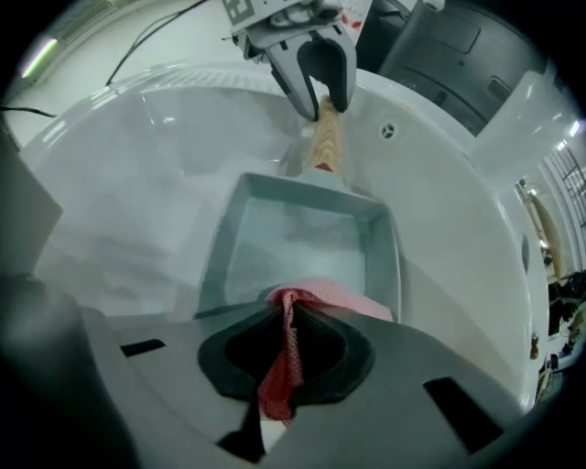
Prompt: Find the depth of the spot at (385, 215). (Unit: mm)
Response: Looks like 135 mm.

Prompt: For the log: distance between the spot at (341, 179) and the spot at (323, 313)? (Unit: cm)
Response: It's about 12.1 cm.

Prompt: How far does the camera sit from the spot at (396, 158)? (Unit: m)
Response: It's about 0.115 m away.

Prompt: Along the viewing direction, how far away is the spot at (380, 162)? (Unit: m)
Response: The depth is 0.134 m.

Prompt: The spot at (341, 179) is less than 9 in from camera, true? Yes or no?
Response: Yes.

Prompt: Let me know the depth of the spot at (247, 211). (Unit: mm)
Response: Looks like 139 mm.

